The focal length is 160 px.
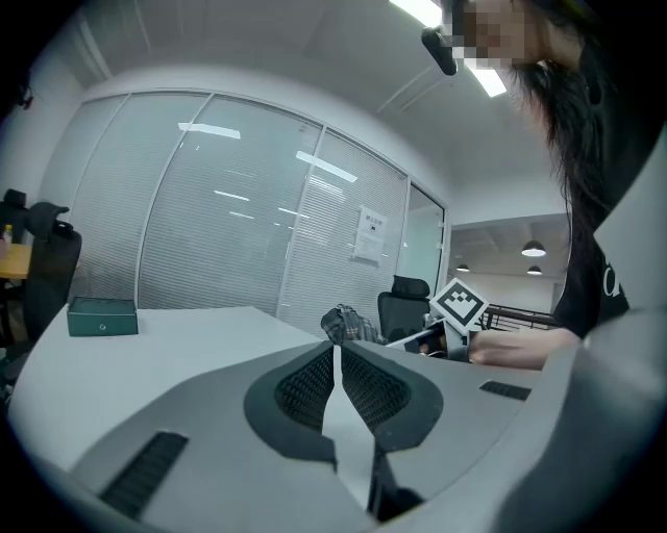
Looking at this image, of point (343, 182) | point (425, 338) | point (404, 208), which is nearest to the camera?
point (425, 338)

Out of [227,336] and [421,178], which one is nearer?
[227,336]

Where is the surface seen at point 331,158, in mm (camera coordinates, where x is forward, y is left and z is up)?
(1168, 26, 896)

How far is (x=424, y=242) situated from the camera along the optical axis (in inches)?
69.35

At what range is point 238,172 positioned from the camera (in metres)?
0.879

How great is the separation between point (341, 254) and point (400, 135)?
169.1 centimetres

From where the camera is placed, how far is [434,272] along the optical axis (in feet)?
6.203

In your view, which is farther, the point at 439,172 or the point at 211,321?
the point at 439,172

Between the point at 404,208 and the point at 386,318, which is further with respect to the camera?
the point at 404,208

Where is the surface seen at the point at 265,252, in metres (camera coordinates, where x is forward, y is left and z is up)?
(1.009, 0.472, 0.089)

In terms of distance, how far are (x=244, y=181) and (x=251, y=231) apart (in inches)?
13.94

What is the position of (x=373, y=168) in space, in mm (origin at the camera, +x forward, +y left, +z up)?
(1348, -370, 939)

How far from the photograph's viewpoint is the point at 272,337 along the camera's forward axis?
1.963 ft

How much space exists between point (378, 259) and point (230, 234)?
47.16 inches

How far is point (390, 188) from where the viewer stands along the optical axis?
4.729ft

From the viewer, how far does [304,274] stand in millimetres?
1135

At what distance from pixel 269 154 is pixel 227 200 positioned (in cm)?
45.1

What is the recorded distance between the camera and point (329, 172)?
116.8 centimetres

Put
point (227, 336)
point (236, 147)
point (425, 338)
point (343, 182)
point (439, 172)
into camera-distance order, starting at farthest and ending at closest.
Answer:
1. point (439, 172)
2. point (343, 182)
3. point (236, 147)
4. point (227, 336)
5. point (425, 338)

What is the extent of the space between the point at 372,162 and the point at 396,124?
2.846 ft

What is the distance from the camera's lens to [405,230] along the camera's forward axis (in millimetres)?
1521

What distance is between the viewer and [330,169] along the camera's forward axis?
1171mm

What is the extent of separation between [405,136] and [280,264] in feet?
6.905
